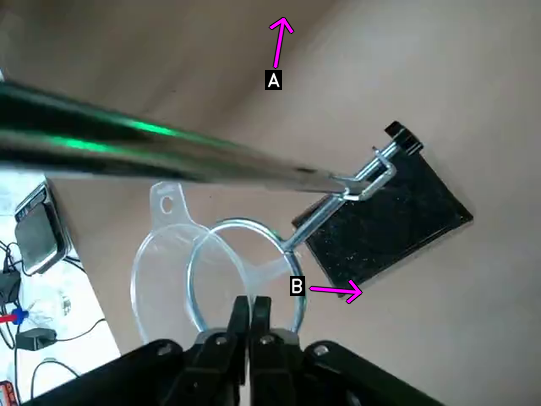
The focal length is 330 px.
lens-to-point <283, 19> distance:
526 mm
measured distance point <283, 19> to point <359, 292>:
442 mm
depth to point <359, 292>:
475 mm
